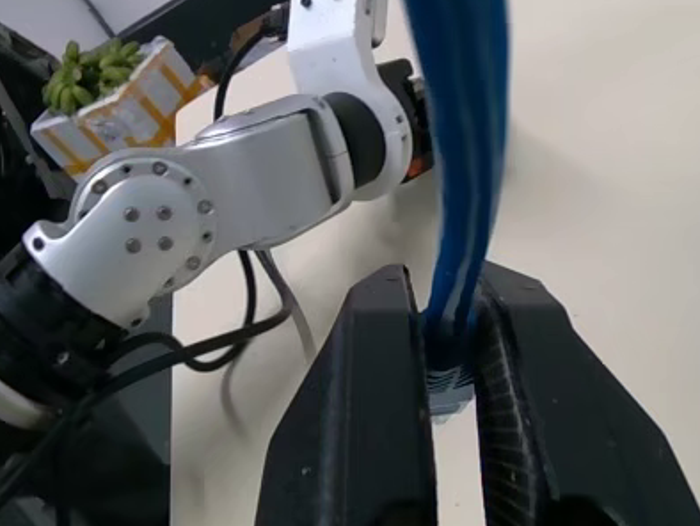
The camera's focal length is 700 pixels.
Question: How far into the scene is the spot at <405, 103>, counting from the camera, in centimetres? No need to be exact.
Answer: 34 centimetres

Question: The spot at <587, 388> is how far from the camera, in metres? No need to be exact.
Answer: 0.07 metres

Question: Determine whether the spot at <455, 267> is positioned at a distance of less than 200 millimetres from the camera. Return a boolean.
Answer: true

